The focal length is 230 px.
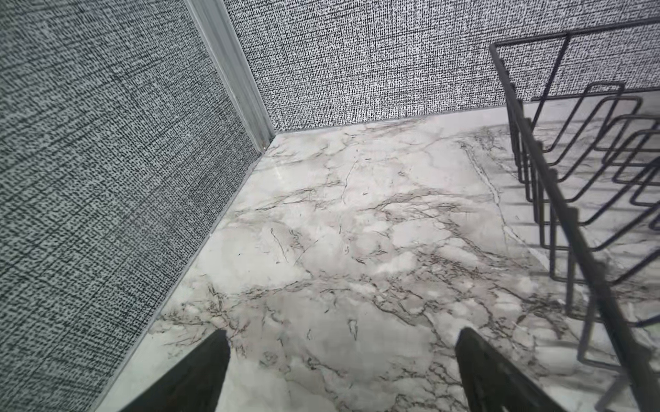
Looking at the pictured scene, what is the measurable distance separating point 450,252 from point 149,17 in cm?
47.3

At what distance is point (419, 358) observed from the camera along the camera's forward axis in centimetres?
17.1

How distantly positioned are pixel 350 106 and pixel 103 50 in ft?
1.17

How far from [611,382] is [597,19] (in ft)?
1.49

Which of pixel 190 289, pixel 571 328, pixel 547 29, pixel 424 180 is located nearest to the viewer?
pixel 571 328

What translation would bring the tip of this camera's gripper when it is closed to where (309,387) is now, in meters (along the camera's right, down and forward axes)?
(-0.022, 0.073, 0.078)

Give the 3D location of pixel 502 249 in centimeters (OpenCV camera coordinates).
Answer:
(15.0, 3.3, 21.3)

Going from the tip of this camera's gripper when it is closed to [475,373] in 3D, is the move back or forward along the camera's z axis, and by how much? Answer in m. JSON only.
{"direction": "back", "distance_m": 0.021}

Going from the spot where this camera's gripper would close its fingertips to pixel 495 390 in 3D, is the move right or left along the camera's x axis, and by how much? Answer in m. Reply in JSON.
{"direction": "right", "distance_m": 0.044}

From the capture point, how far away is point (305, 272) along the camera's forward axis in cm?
24.0

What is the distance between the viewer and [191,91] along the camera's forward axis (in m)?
0.38

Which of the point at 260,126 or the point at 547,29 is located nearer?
the point at 547,29

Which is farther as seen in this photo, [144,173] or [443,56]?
[443,56]

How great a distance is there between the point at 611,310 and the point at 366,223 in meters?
0.20

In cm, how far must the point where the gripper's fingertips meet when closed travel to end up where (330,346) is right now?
10.8

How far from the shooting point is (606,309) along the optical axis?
0.237 feet

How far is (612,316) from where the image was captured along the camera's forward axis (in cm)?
7.1

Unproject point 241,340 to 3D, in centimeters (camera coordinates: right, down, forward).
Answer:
(-8.9, 10.9, 20.7)

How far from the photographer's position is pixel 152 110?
31.4 cm

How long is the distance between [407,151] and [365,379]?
27.8cm

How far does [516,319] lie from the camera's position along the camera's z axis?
6.85 inches

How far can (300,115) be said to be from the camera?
0.50 m

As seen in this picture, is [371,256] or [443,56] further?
[443,56]

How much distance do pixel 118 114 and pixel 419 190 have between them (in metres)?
0.38

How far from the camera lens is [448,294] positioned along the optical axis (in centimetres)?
19.6

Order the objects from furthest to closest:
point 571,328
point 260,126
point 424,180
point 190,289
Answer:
1. point 260,126
2. point 424,180
3. point 190,289
4. point 571,328

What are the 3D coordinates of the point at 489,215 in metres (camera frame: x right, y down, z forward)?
(0.155, 0.004, 0.240)
